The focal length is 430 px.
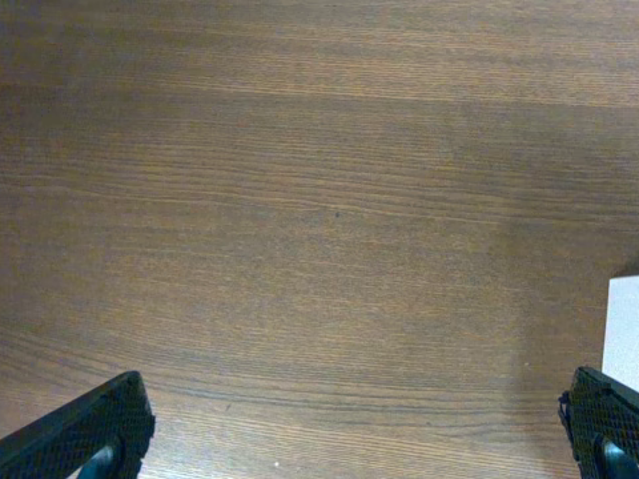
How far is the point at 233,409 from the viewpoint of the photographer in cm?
36.2

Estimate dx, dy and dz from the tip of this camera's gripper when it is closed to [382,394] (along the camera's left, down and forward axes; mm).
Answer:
(-42, 89, 245)

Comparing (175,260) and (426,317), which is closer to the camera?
(426,317)

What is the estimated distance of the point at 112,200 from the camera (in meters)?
0.415

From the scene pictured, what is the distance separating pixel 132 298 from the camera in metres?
0.395

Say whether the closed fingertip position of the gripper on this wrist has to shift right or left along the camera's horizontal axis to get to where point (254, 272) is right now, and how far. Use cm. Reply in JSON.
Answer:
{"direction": "left", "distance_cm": 6.2}

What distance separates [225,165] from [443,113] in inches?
7.81

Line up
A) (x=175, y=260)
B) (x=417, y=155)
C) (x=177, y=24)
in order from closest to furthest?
(x=417, y=155) → (x=175, y=260) → (x=177, y=24)

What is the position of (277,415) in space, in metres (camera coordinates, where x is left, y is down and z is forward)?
(0.033, 0.143, 0.354)

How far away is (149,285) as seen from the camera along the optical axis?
394mm

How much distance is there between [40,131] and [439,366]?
431mm

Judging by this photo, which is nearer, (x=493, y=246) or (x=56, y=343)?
(x=493, y=246)

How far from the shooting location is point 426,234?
35.2 centimetres

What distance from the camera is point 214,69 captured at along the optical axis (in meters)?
0.416

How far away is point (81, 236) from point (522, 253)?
0.388 metres

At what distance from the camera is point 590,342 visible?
0.314 meters

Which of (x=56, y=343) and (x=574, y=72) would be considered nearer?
(x=574, y=72)

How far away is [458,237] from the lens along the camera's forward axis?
0.347 meters

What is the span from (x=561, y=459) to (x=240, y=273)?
0.960 ft

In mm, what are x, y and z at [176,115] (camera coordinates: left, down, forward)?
(132, -116, 416)

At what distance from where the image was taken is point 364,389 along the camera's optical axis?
343mm

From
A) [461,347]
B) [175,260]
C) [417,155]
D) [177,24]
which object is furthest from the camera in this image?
[177,24]

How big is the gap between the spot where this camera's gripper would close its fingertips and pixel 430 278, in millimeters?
264

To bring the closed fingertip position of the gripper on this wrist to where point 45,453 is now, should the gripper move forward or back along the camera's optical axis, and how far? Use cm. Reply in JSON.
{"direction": "back", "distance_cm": 2.6}

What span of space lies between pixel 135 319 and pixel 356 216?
21.2 centimetres

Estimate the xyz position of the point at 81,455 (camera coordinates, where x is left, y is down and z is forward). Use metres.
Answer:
(0.040, 0.037, 0.077)

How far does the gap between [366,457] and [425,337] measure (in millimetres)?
104
